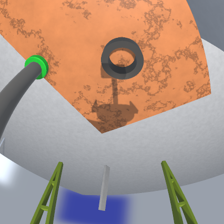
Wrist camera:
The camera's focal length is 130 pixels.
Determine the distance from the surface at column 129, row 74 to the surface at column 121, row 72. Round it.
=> 2 cm
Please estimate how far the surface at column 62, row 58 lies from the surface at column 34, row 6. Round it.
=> 20 cm
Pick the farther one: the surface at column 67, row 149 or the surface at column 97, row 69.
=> the surface at column 67, row 149
